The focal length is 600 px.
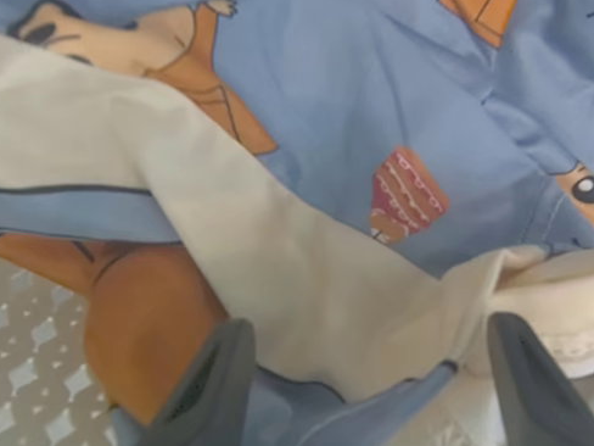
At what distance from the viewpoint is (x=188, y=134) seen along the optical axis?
116mm

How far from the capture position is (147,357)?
0.372 ft

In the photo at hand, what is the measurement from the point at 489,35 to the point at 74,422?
0.412 feet

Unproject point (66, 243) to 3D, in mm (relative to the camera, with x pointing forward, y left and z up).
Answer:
(135, 49, -5)

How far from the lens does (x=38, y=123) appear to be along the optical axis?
0.365 feet

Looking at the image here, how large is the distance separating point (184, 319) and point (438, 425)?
0.052m

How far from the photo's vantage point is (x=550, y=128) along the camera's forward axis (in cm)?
13.8

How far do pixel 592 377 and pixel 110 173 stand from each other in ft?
0.322

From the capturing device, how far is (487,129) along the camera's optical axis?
13.2 cm

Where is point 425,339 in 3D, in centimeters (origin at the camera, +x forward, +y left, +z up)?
(10.8, -2.4, -2.2)

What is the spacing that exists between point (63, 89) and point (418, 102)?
0.070 meters

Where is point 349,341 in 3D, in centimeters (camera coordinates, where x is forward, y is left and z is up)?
(12.1, -1.1, -2.4)

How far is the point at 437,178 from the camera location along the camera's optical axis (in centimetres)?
13.1

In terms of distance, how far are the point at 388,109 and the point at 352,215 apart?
0.080 ft

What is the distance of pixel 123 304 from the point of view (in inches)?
4.69

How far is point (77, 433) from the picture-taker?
12.8 cm

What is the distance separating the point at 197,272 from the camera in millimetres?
123

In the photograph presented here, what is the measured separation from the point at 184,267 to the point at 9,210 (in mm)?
33
